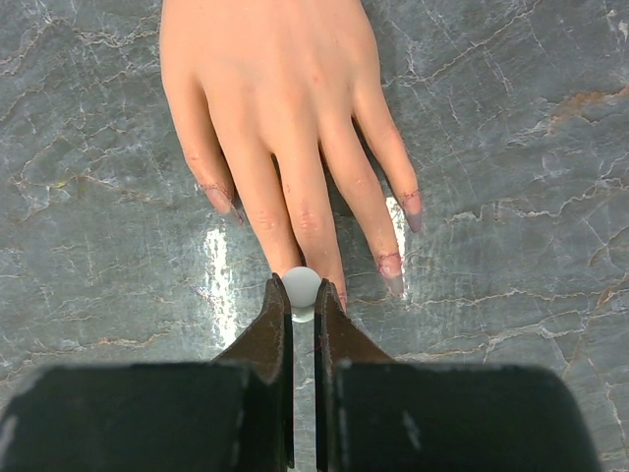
**Question:** The nails located at (390, 265) — depth, in millimeters? Roughly is fine.
**Answer:** 173

**Question:** The white cap located at (302, 287) — depth, in millimeters? Roughly is fine.
**Answer:** 134

**Question:** The point at (158, 382) — depth, in millimeters? Roughly is fine.
**Answer:** 34

**Question:** The point at (108, 220) — depth, in millimeters? Roughly is fine.
**Answer:** 193

**Question:** The point at (159, 172) — depth, in millimeters? Roughly is fine.
**Answer:** 186

**Question:** The point at (158, 359) — depth, in millimeters? Roughly is fine.
**Answer:** 204

**Question:** Report the depth value at the point at (583, 19). In millimeters, please. Roughly is fine.
**Answer:** 158

**Question:** Find the distance between the point at (291, 173) and the camera. In millimeters, please. Roughly is fine.
**Answer:** 150

